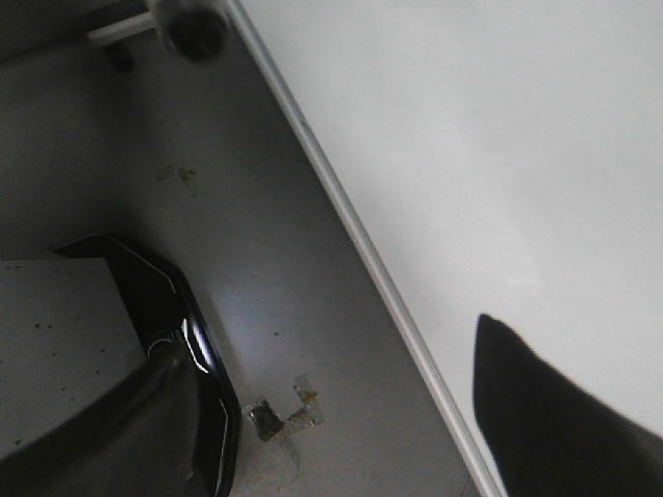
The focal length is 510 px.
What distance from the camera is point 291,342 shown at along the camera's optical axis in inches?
39.58

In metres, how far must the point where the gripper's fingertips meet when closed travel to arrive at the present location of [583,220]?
0.222

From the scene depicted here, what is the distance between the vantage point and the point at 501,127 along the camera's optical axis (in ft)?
1.005

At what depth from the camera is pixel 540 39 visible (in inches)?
11.07

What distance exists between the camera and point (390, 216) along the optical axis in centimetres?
38.2

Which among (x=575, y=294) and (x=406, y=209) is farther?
(x=406, y=209)

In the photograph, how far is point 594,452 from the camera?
6.8 centimetres

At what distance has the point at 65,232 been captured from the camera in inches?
39.52

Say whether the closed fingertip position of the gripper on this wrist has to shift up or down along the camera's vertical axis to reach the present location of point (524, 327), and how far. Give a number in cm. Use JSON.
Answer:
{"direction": "down", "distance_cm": 2.6}

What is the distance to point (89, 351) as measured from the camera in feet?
2.159

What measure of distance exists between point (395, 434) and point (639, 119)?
0.854m

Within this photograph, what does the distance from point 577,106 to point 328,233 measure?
802 mm

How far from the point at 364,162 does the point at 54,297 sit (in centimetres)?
45.9

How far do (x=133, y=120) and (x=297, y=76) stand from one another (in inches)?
30.28

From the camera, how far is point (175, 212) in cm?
104.1

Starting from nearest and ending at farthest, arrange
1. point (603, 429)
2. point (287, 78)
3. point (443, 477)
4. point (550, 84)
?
point (603, 429) < point (550, 84) < point (287, 78) < point (443, 477)

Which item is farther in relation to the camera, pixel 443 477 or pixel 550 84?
pixel 443 477

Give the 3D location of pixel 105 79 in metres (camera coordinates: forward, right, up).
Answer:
(1.084, -0.470, 0.332)

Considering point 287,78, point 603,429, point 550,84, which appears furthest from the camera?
point 287,78

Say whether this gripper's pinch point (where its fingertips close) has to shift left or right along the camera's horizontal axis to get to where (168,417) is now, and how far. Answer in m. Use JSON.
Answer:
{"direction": "left", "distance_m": 0.033}

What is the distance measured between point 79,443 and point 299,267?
968mm

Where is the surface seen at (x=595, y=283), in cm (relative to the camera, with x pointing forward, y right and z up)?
(28.8, 14.9, -2.6)

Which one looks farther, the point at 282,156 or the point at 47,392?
the point at 282,156

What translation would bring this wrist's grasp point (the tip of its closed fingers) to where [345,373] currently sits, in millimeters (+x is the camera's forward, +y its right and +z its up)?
(886, 31, -236)

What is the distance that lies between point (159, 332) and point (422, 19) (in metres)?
0.713

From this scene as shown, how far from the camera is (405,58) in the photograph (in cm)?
34.2

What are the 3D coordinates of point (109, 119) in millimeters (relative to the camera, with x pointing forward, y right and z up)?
(1067, -455, 243)
